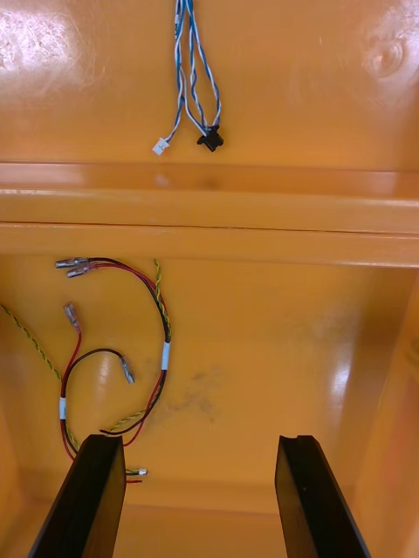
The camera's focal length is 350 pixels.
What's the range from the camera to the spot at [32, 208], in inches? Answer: 5.8 in.
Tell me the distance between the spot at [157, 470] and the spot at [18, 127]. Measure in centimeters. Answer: 28.1 cm.
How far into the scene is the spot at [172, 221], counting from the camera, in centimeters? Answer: 14.6 cm.
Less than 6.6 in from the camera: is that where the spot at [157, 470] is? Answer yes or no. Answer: No.
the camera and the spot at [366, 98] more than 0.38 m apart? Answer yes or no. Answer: No.
